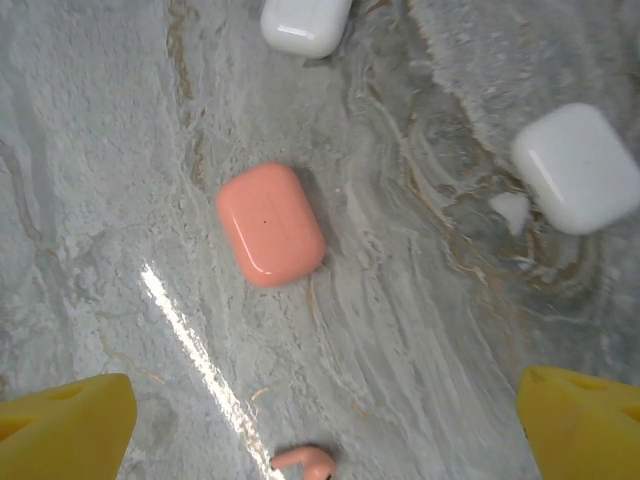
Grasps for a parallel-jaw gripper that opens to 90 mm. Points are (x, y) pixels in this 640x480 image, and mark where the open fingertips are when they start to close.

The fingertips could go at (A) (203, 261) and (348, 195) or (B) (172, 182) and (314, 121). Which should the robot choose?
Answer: A

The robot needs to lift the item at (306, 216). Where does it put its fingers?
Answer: [[217, 253], [332, 200]]

